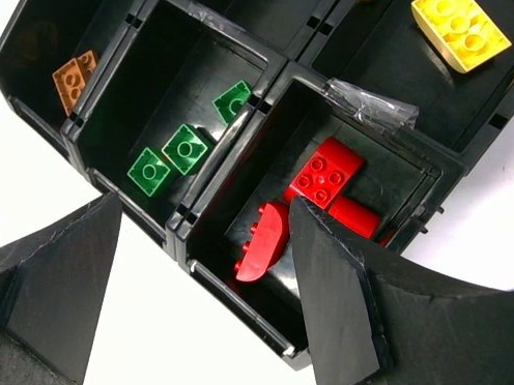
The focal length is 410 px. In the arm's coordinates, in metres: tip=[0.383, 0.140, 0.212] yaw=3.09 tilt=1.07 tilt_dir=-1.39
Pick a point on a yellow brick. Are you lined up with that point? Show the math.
Yellow brick: pixel (450, 17)
Going straight down, the gripper lands at: (306, 211)
Gap right in the image ≈ 0.109 m
Gap up in the image ≈ 0.134 m
Image right, in the arm's axes = (cos(yaw), sin(yaw)) = (cos(3.09), sin(3.09)) = (-0.999, 0.052)
Image up, in the arm's axes = (-sin(yaw), cos(yaw)) = (-0.052, -0.999)
Move = gap right * image right + gap up * image up = 0.109 * (-0.999, 0.052) + 0.134 * (-0.052, -0.999) = (-0.116, -0.128) m
New position = tip + move = (0.383, 0.140) + (-0.116, -0.128) = (0.267, 0.012) m
Length of the move = sqrt((-0.116)^2 + (-0.128)^2) = 0.173 m
Lined up (within 0.02 m)? 0.173 >= 0.02, so no
